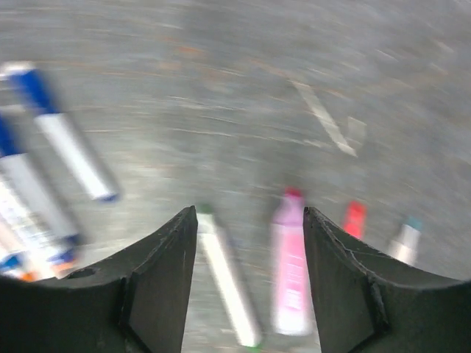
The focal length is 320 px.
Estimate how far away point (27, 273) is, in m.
0.222
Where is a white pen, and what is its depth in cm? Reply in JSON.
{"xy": [227, 283], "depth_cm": 22.6}
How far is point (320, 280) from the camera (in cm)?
11.2
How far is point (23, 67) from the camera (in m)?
0.219
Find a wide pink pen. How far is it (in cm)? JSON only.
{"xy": [289, 272], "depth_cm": 21.9}
